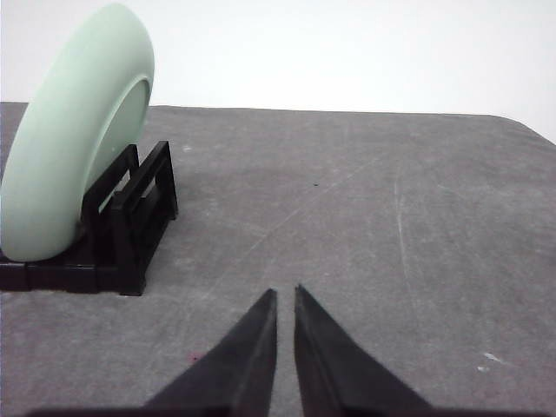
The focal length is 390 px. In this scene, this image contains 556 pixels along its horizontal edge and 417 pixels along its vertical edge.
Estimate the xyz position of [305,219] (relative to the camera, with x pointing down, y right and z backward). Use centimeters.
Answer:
(1.2, 2.0, -39.5)

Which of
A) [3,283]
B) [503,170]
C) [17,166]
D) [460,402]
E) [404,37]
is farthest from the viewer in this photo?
[404,37]

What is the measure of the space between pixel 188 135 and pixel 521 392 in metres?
0.50

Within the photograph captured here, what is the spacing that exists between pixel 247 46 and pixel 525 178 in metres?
0.46

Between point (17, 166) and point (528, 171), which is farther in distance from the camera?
point (528, 171)

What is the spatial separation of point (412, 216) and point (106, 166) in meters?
0.29

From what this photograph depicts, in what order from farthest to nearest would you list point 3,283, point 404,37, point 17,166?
point 404,37 > point 3,283 > point 17,166

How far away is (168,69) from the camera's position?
67.3 cm

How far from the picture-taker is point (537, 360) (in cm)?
25.8

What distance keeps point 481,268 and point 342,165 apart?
22.2 centimetres

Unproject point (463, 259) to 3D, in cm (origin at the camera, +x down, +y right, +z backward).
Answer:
(4.6, 15.7, -34.8)

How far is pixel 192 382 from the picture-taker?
7.4 centimetres

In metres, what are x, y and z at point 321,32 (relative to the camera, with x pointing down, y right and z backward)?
(-0.288, 0.060, -0.648)

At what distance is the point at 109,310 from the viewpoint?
0.28 metres

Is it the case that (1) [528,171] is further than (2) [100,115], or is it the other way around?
(1) [528,171]

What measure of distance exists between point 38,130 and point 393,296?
0.26 meters

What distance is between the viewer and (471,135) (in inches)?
24.38

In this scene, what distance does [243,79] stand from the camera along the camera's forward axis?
68.2 cm

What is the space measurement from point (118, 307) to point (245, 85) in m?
0.50

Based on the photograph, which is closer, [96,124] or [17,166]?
[17,166]

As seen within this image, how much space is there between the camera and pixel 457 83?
691mm

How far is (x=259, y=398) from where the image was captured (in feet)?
0.28

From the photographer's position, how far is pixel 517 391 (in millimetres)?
238
